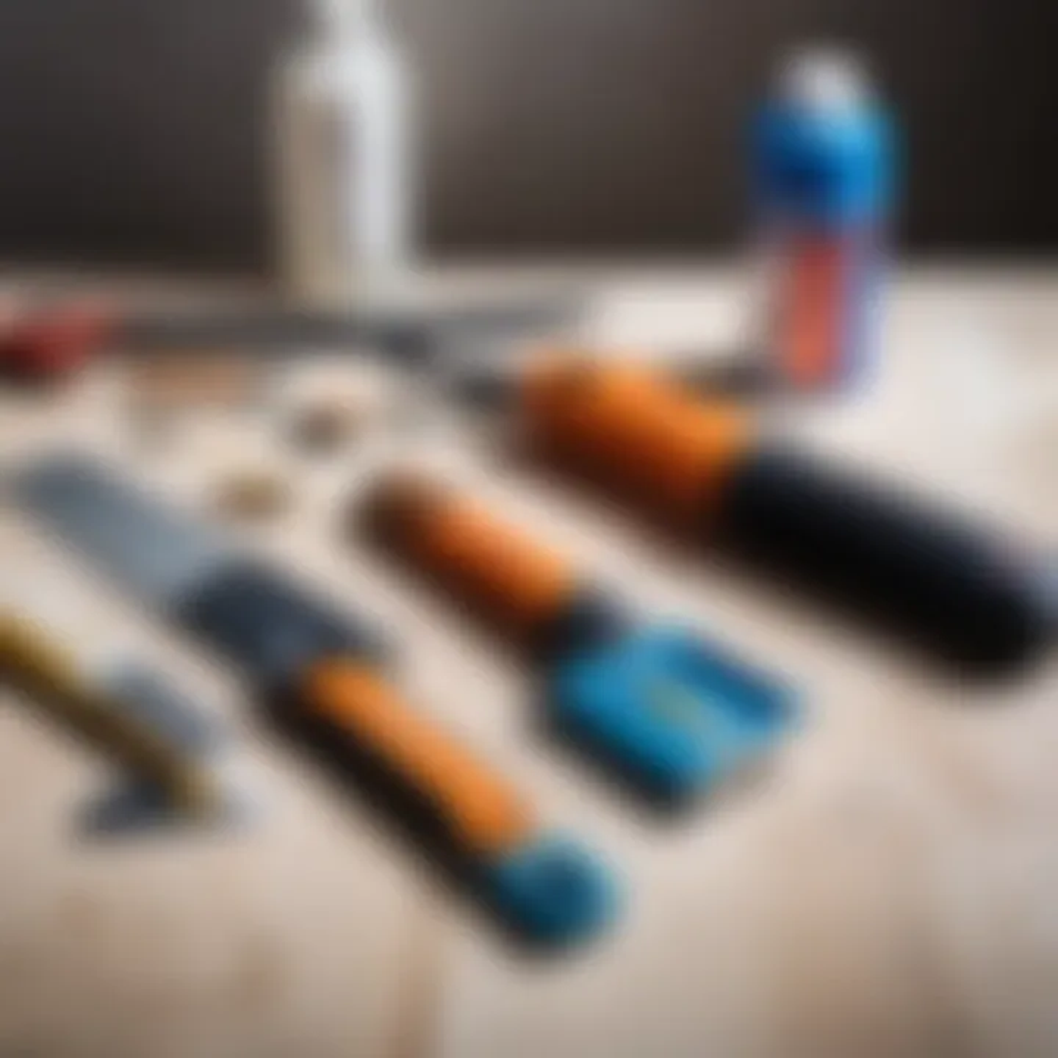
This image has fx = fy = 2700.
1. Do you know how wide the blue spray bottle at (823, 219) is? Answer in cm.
About 5.2 cm across.
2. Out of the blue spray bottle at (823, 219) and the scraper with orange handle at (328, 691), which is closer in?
The scraper with orange handle.
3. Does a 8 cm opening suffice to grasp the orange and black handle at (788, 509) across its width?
Yes
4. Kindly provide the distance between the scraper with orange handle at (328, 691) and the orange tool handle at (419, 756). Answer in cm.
About 4.9 cm, straight-line.
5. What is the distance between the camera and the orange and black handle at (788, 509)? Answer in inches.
The camera is 38.7 in from the orange and black handle at (788, 509).
